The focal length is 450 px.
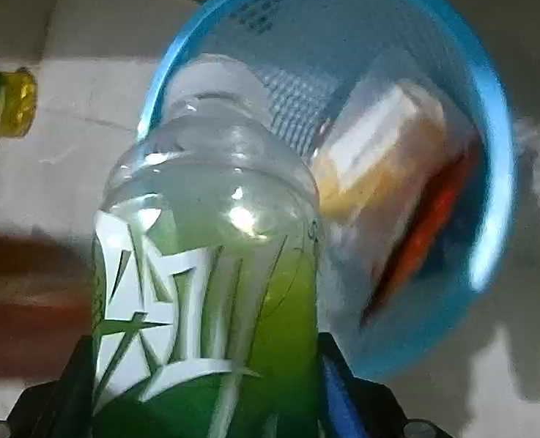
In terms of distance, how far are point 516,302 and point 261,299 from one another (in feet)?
1.141

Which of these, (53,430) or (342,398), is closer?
(53,430)

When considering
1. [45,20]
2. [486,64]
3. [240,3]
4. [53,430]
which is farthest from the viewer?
[45,20]

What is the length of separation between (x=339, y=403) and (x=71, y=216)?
0.808m

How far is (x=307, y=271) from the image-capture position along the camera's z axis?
0.111 meters

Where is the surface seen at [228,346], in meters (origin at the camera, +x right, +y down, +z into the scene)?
(-0.008, 0.027, 0.091)

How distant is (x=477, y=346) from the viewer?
381 millimetres

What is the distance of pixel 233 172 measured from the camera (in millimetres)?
110

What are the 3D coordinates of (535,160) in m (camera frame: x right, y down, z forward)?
(0.226, -0.051, 0.332)

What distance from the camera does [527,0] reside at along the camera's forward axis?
12.58 inches

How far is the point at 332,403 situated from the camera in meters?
0.095

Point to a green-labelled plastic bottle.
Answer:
(208, 377)

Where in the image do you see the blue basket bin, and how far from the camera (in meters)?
(500, 105), 0.194 meters

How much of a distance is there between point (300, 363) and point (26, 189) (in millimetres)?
997

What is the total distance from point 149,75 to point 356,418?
0.662 metres

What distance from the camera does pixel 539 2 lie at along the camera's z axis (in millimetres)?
314

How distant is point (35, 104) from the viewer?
2.920 ft

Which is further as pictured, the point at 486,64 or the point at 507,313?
the point at 507,313

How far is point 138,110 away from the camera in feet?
2.207
